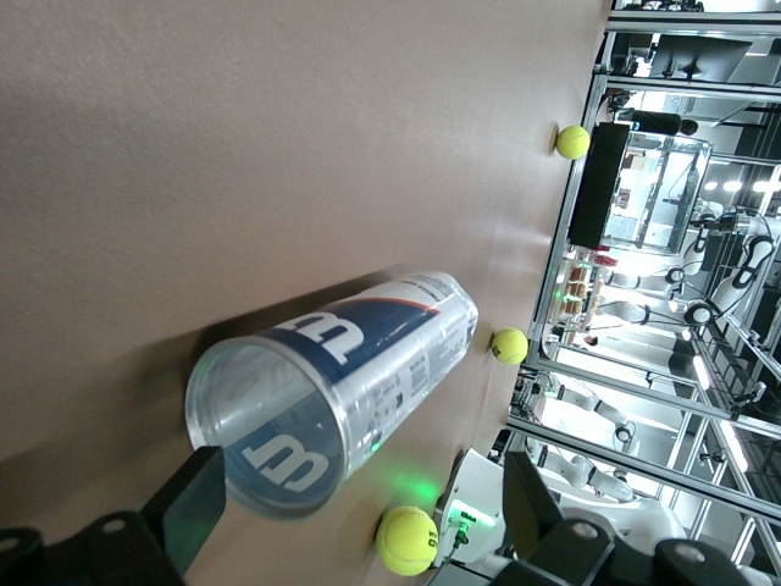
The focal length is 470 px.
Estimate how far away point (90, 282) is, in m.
0.143
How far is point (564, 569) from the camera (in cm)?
9.1
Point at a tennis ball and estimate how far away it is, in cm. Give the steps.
Position in the image: (408, 537)
Opposite edges: (376, 541), (437, 541)
Apparent size = 437 − 376 = 61 px
True size ≈ 6.4 cm
Distance = focal length × true size / apparent size = 470 × 6.4 / 61 = 49.3 cm
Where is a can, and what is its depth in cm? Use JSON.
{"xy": [302, 397], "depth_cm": 20.0}
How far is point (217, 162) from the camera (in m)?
0.177
